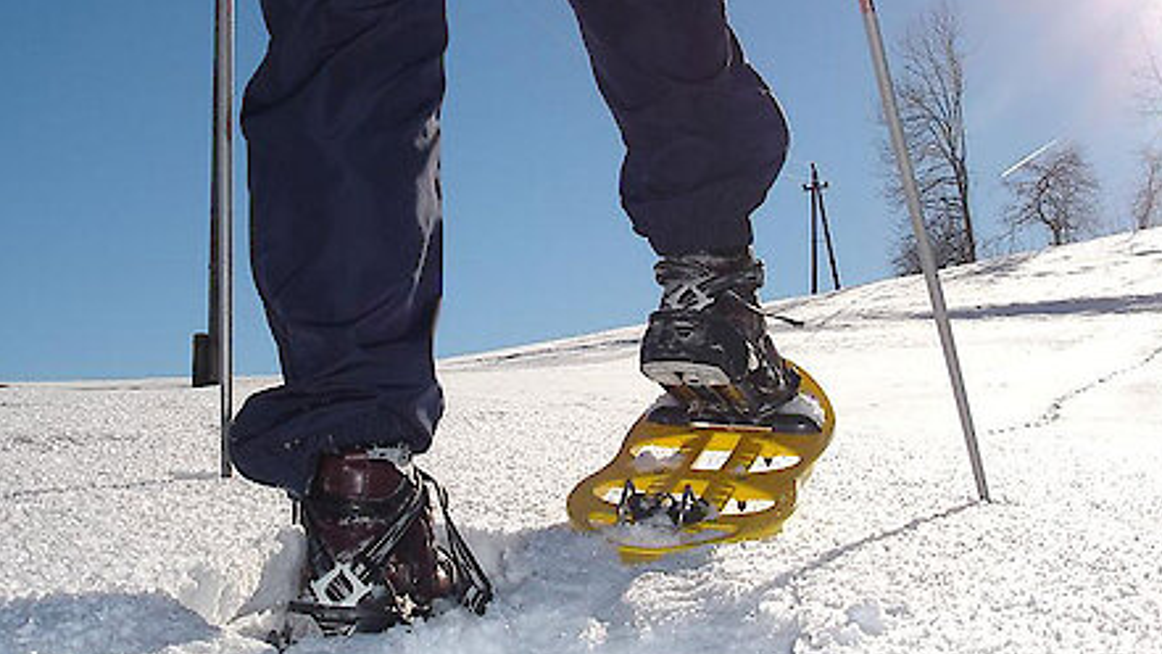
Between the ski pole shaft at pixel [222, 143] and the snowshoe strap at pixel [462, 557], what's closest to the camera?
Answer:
The snowshoe strap, by the look of it.
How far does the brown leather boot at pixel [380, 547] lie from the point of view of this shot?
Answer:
Around 4.5 ft.
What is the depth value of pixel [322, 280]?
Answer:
Around 4.9 ft.
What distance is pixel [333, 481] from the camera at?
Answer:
The camera is 4.7 ft from pixel [333, 481].
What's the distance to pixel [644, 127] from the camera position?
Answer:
It's 5.9 ft away.
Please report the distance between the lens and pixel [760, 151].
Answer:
The depth is 5.9 ft.
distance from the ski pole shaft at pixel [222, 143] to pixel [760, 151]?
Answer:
Best guess: 2.6 ft.
